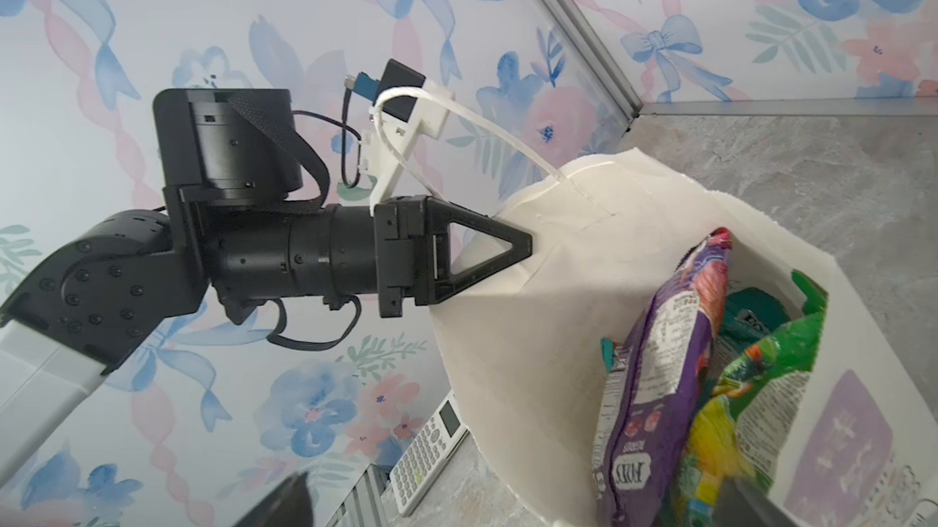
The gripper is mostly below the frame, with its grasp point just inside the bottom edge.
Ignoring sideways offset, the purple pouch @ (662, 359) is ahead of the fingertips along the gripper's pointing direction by 0.142 metres.
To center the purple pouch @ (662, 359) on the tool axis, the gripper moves 0.080 metres right and 0.081 metres down.
